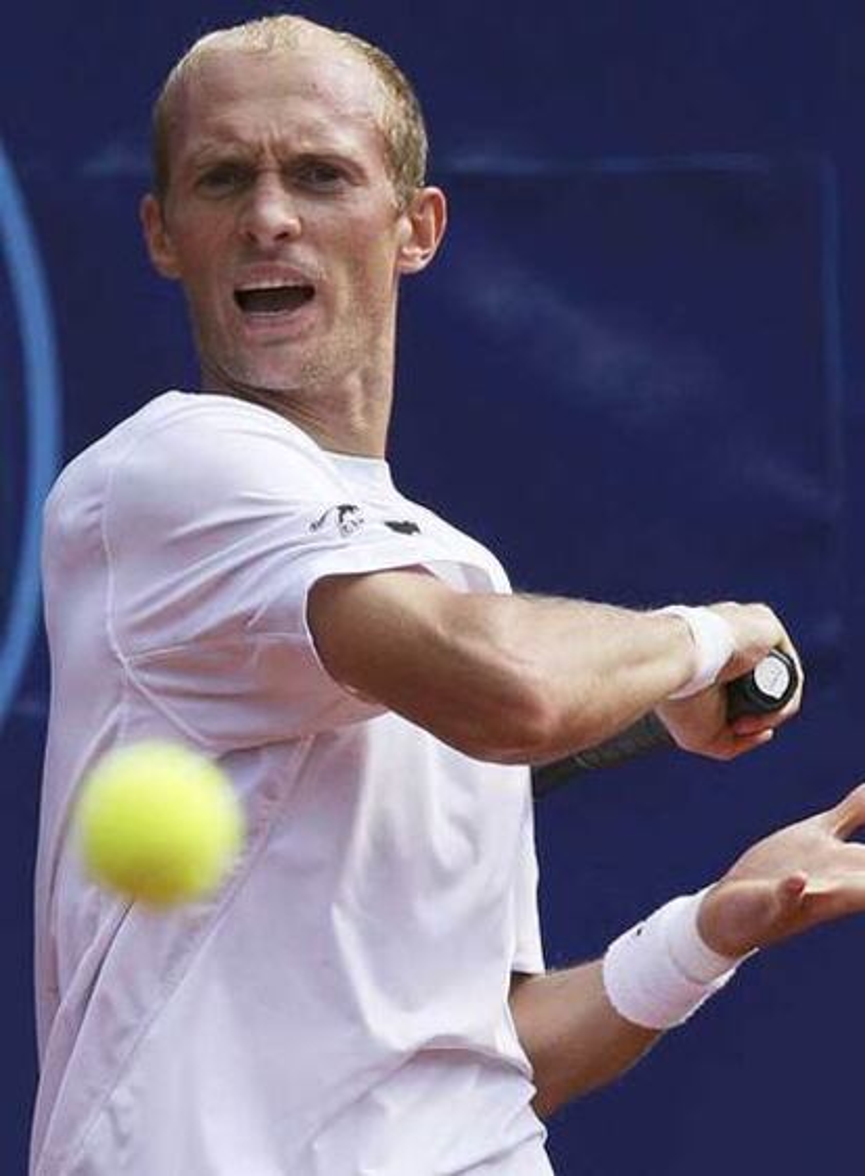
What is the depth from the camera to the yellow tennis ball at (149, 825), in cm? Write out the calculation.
Opposite edges: (73, 826), (245, 826)
Actual size across the line of sight ≈ 17.2 cm
Size in pixels = 245 − 73 = 172 px
Focal length ≈ 7160 px
Distance = focal length × actual size ÷ size in pixels = 7160 × 17.2 ÷ 172 = 716.0 cm
